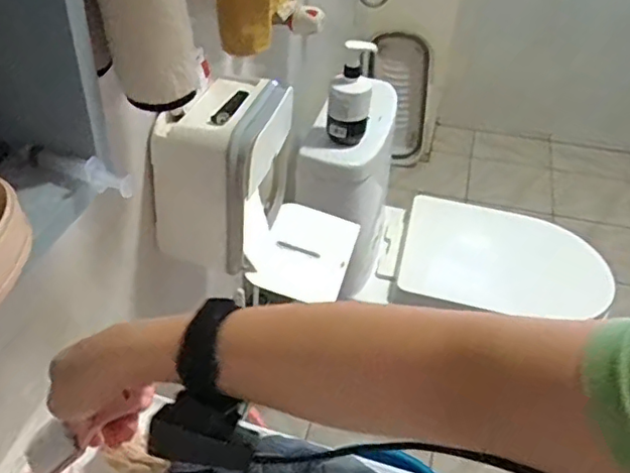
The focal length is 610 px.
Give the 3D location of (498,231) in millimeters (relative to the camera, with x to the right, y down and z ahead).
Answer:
(422, -12, 1475)

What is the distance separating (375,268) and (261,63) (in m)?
0.527

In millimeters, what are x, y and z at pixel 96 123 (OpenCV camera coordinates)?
(-145, -75, 395)

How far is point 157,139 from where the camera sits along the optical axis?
2.342 ft

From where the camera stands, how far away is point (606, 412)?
0.263 m

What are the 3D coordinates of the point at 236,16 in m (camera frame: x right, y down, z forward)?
(-0.074, -0.205, 0.569)

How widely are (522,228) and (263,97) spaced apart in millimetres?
859

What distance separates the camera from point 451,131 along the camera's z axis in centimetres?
245.1

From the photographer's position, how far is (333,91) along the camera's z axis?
43.08 inches

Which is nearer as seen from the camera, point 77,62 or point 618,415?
point 618,415

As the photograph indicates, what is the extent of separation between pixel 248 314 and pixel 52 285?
354 millimetres

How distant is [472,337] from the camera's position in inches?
13.31

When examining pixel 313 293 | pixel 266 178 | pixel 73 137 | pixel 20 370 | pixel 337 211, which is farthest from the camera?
pixel 337 211

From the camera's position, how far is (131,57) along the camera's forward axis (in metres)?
0.407

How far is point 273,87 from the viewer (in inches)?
32.32

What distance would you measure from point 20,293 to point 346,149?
70.4 centimetres

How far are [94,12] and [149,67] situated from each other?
4.9 cm

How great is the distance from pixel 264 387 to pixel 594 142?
8.059 feet

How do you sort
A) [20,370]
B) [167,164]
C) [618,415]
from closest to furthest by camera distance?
[618,415] → [20,370] → [167,164]

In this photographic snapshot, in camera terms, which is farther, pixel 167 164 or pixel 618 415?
pixel 167 164

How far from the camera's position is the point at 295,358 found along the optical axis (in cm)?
36.6

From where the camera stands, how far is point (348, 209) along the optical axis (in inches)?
47.28
